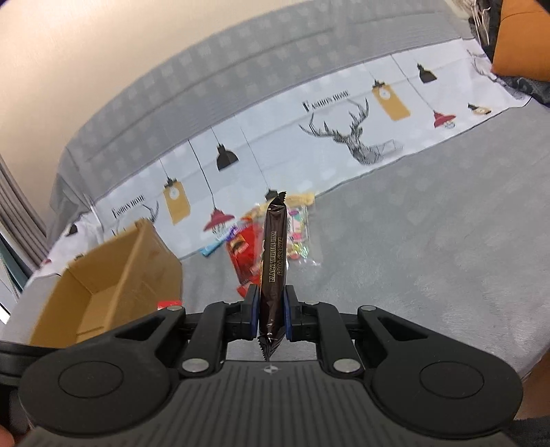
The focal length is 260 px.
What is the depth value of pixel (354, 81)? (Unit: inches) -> 22 inches.
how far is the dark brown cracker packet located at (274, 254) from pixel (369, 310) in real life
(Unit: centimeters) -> 8 centimeters.
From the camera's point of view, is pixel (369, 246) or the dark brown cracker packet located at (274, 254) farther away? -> Pixel (369, 246).
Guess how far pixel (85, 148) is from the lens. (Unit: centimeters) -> 62 centimeters.
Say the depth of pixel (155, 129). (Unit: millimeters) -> 617 millimeters.
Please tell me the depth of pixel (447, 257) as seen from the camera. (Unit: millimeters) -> 271 millimeters.
